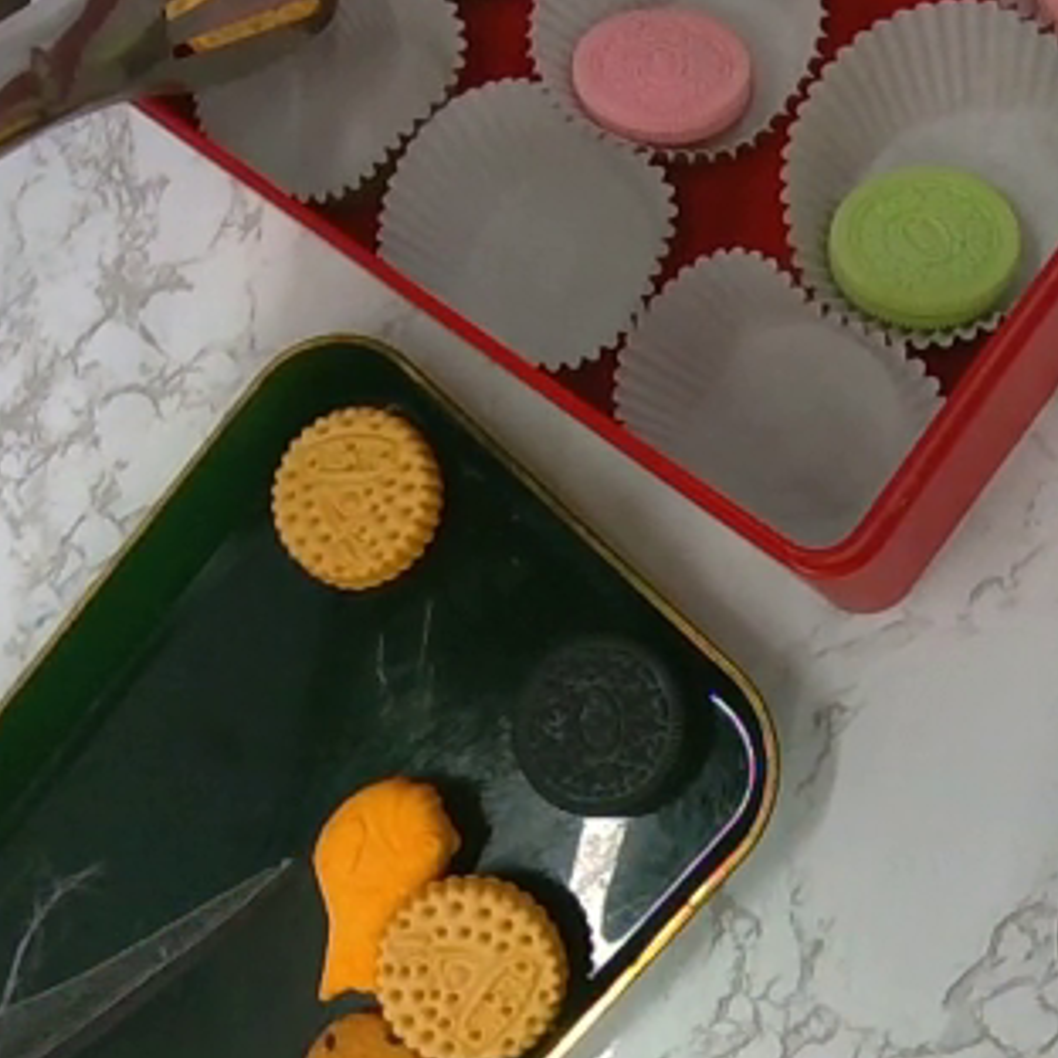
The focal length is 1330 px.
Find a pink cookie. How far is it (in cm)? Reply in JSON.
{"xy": [659, 72], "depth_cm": 32.6}
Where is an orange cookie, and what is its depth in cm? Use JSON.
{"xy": [388, 842], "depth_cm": 33.0}
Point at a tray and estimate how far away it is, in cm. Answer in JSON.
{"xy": [215, 700], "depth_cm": 36.8}
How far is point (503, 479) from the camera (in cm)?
34.6
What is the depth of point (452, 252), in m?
0.34
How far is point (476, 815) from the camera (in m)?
0.34
